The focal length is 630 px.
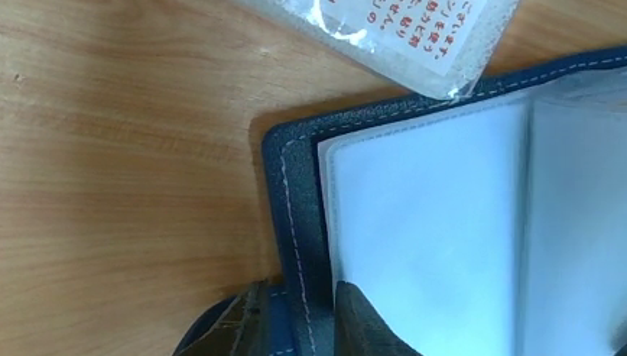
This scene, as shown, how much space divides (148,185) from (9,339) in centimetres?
4.6

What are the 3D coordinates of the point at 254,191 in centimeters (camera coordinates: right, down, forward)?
(-1.3, 0.3, 14.2)

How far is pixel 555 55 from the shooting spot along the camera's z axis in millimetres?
155

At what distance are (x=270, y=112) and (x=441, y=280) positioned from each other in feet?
0.206

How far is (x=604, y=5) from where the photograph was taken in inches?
6.08

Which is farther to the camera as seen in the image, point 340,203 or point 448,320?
point 448,320

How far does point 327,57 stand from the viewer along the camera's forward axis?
13.7cm

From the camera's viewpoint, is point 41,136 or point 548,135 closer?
point 41,136

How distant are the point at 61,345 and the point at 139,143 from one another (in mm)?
51

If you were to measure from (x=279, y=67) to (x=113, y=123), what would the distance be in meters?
0.036

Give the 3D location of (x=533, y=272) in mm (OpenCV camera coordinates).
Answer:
(58, 25, 165)

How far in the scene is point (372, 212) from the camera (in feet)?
0.484

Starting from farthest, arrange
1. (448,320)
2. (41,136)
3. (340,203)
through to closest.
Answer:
(448,320) → (340,203) → (41,136)

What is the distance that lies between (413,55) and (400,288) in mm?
67

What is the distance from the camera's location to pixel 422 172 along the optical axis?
14.9 centimetres

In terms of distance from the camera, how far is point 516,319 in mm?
173

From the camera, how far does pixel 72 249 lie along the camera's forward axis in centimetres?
13.3

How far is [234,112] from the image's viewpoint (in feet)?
0.440

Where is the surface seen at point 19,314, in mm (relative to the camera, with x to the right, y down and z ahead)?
(-64, 30, 133)

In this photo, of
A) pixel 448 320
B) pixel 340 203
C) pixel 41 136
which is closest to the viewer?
pixel 41 136

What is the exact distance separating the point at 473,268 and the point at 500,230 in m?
0.012

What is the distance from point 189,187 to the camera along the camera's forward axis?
0.136 metres
